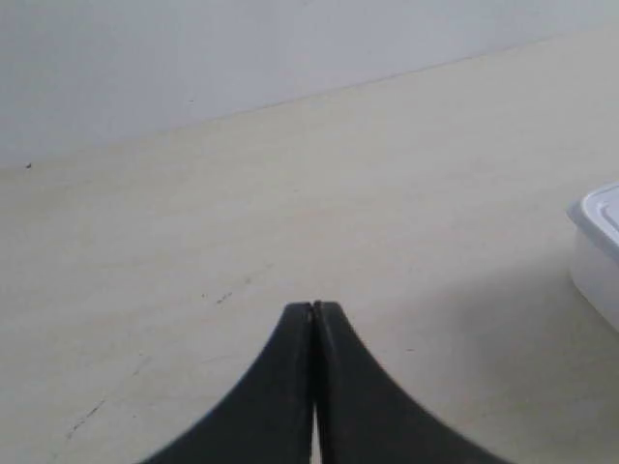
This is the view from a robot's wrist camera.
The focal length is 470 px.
Whether the container at (597, 246) is to the gripper's right. (Y/N) -> Y
Suppose you drive the end effector forward by 0.4 meters. Would you still come up short of the container at (597, 246)? (Y/N) -> N
